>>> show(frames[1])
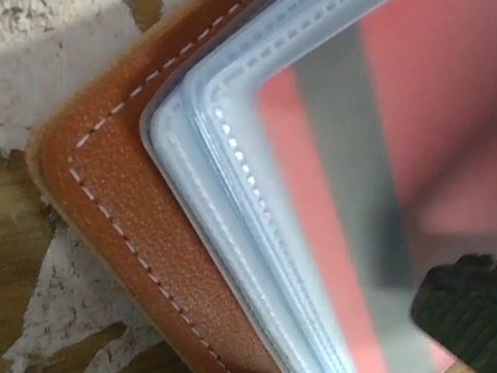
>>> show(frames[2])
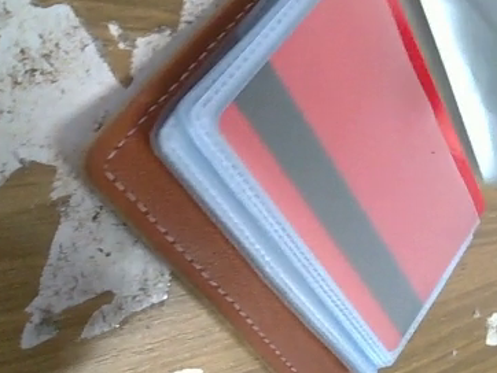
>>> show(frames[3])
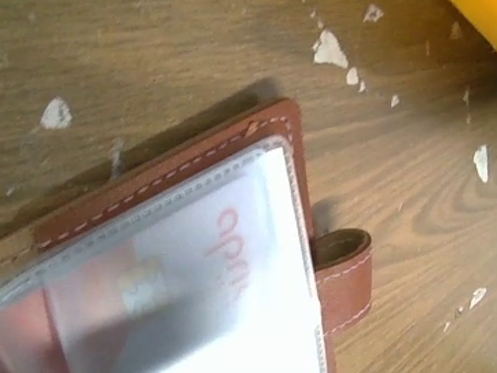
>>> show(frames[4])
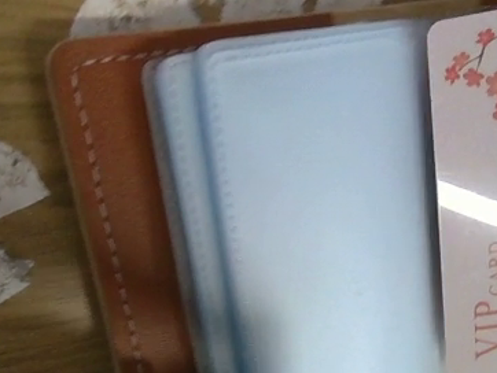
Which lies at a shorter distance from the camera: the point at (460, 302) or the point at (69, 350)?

the point at (69, 350)

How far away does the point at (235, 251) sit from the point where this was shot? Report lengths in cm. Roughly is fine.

approximately 9cm

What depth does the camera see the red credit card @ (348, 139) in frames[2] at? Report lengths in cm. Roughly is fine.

approximately 12cm

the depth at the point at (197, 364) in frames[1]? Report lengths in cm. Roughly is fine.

approximately 8cm

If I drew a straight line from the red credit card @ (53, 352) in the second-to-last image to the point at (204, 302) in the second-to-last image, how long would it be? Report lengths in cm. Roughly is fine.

approximately 3cm

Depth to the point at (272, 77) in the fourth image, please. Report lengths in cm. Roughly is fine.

approximately 9cm

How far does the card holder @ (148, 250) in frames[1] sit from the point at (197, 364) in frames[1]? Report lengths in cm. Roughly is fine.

approximately 2cm

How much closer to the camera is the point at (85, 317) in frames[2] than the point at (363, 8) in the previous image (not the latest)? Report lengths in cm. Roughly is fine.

3cm

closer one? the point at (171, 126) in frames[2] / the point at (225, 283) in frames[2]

the point at (171, 126) in frames[2]

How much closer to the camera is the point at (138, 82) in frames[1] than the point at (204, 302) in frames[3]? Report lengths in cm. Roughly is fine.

4cm

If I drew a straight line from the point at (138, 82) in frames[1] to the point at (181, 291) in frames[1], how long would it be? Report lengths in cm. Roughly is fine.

approximately 3cm

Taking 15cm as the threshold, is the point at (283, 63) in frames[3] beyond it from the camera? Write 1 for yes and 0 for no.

0

